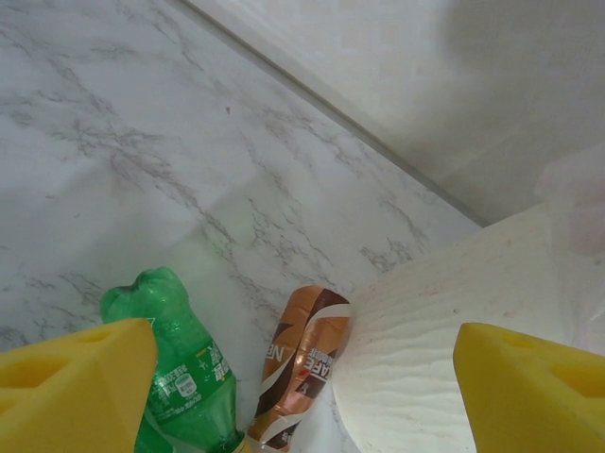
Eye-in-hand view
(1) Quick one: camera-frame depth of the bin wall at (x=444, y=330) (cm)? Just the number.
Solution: 26.0
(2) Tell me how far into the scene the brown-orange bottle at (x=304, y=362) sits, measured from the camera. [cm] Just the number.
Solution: 30.6
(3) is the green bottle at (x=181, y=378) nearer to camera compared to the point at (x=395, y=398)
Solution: yes
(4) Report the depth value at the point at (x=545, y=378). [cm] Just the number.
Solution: 6.5
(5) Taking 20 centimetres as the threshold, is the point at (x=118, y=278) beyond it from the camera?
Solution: yes
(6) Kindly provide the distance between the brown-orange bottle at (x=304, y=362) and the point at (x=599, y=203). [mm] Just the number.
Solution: 230
